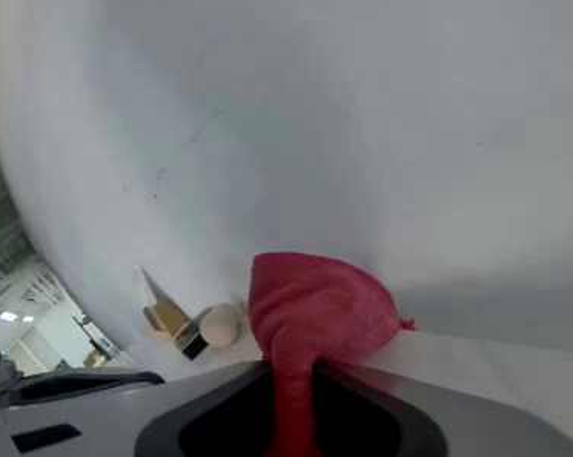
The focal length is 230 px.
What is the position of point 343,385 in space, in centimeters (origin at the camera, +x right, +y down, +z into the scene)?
(1.9, 5.5, 6.9)

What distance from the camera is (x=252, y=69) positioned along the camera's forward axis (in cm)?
12.3

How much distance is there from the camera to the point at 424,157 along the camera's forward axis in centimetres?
10.6

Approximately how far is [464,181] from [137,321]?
0.69m

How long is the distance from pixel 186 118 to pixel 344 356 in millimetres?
190

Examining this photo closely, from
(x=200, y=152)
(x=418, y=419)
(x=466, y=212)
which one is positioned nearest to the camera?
(x=418, y=419)

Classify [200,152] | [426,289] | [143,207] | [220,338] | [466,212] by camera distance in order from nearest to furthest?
[466,212]
[426,289]
[200,152]
[220,338]
[143,207]

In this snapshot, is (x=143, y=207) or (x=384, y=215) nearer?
(x=384, y=215)

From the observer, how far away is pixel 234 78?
131mm

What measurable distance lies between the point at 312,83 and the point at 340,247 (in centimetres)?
10.6

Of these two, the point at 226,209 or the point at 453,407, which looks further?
the point at 226,209

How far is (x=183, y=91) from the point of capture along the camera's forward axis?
152mm

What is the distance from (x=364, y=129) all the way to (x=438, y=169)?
44 mm

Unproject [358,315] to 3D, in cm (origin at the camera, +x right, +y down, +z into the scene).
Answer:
(3.6, 4.3, 10.8)

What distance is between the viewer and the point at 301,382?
0.292 ft

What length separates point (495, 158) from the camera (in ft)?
0.29

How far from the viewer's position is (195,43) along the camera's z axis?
0.13m

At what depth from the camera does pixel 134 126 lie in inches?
7.71

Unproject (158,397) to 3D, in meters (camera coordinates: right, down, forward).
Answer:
(-0.043, 0.055, 0.060)

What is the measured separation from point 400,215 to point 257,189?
0.325ft

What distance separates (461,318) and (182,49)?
27.8 cm

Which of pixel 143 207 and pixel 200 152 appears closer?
pixel 200 152

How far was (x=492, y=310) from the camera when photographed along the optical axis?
0.406 ft
